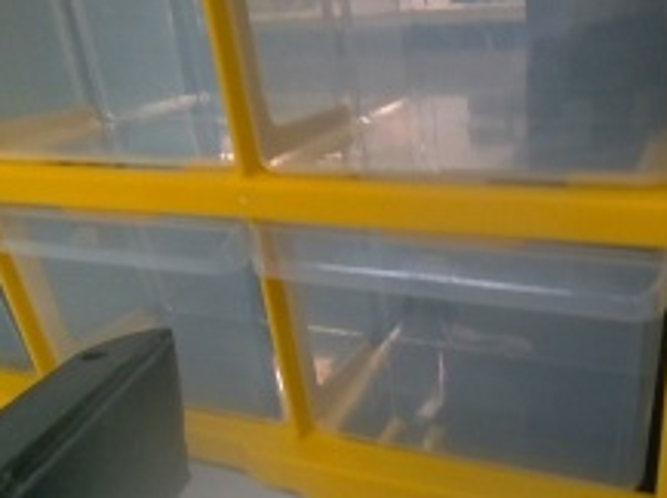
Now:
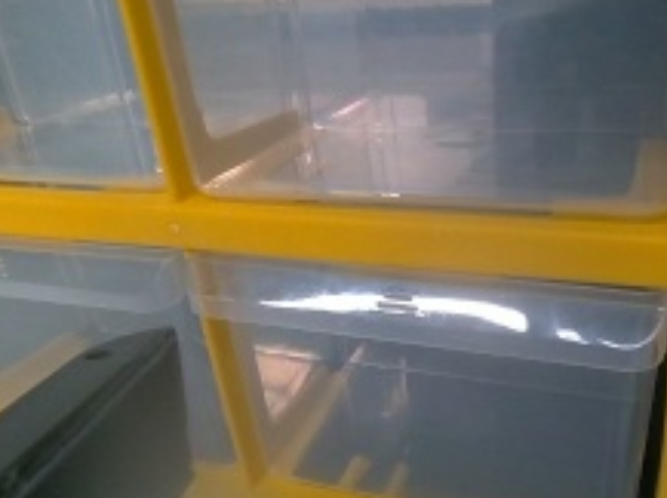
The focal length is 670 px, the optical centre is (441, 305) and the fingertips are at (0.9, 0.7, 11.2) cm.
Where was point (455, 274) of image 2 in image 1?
[483, 239]
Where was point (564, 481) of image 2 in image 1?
[580, 432]
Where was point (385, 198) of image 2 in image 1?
[425, 172]
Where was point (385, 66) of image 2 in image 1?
[428, 71]
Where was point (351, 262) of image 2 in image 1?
[394, 229]
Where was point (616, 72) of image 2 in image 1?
[622, 65]
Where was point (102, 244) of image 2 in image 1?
[180, 216]
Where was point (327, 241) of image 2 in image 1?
[374, 210]
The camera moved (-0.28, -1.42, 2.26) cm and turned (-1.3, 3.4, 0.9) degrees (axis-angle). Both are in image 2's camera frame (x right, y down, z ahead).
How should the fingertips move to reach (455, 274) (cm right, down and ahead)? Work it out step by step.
In image 1: (483, 239)
Lens distortion: small
Without the rotation = (483, 239) rotated by (1.3, -3.4, -0.9) degrees = (442, 223)
Parallax in y = 223 - 274 = -51 px
Pixels from centre = 223 - 305 = -82 px
Depth = (focal length * move down - pixels from centre * move ahead) / parallax = (670 * (-1.42) - (-82) * 2.26) / (-51) = (-951.4 - (-185.32)) / (-51) = -766.08 / (-51) = 15.0 cm
Right of the camera = (x - centre x) * depth / focal length = (455 - 441) * 15.0 / 670 = 0.3 cm
Down from the camera = (y - centre y) * depth / focal length = (274 - 305) * 15.0 / 670 = -0.7 cm
Offset = (right, down, depth) - fingertips = (0.3, -0.7, 15.0) - (0.9, 0.7, 11.2) = (-0.6, -1.4, 3.8) cm
Would the fingertips close on that exact spot? no
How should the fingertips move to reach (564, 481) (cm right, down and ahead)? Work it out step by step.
In image 1: (580, 432)
Lens distortion: small
Without the rotation = (580, 432) rotated by (1.3, -3.4, -0.9) degrees = (540, 413)
Parallax in y = 413 - 481 = -68 px
Pixels from centre = 413 - 305 = 108 px
Depth = (focal length * move down - pixels from centre * move ahead) / parallax = (670 * (-1.42) - 108 * 2.26) / (-68) = (-951.4 - 244.08) / (-68) = -1195.48 / (-68) = 17.6 cm
Right of the camera = (x - centre x) * depth / focal length = (564 - 441) * 17.6 / 670 = 3.2 cm
Down from the camera = (y - centre y) * depth / focal length = (481 - 305) * 17.6 / 670 = 4.6 cm
Offset = (right, down, depth) - fingertips = (3.2, 4.6, 17.6) - (0.9, 0.7, 11.2) = (2.3, 3.9, 6.4) cm
Would the fingertips close on that exact spot? no
